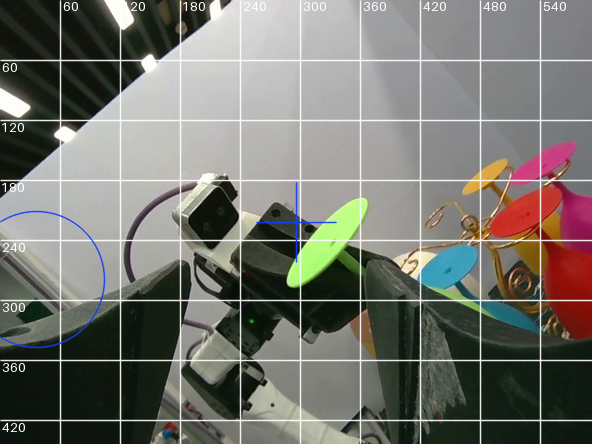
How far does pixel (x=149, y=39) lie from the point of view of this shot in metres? 2.72m
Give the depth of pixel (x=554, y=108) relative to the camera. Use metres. 0.77m
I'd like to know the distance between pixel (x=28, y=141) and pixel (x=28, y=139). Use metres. 0.02m
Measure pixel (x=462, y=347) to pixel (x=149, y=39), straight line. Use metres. 3.22m
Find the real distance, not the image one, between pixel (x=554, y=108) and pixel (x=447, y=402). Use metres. 0.91m
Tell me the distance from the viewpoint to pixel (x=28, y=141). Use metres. 2.58m
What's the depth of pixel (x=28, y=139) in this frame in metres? 2.57m
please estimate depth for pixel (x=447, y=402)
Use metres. 0.07m
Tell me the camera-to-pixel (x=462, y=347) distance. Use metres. 0.07m
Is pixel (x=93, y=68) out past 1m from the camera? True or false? True
